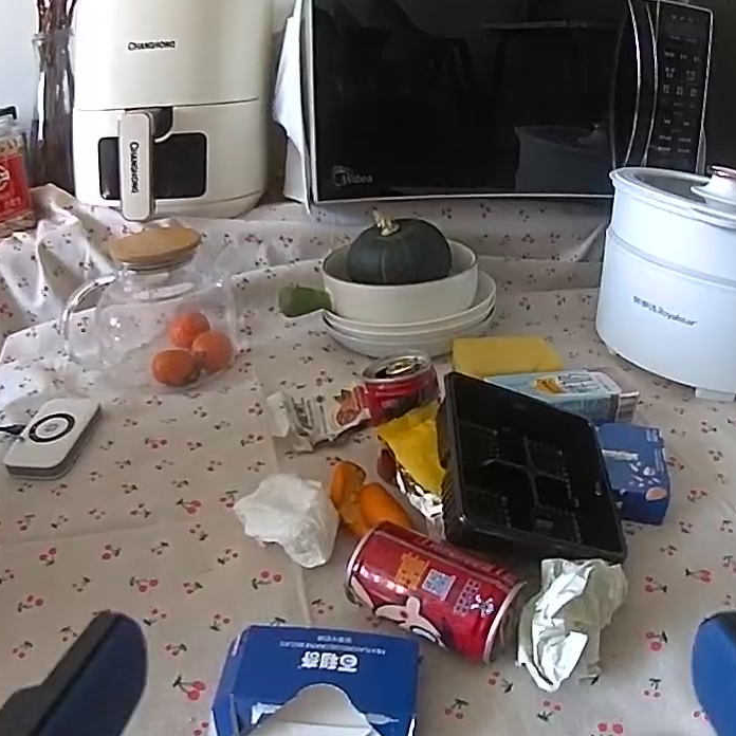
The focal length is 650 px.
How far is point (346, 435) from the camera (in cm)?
50.1
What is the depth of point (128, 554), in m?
0.385
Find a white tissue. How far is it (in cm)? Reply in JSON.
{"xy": [289, 513], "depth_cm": 37.7}
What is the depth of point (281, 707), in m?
0.288
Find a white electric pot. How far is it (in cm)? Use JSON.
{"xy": [712, 265], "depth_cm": 50.1}
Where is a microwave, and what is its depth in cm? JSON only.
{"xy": [447, 79], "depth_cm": 57.6}
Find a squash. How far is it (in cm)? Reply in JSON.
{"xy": [401, 251], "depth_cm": 58.2}
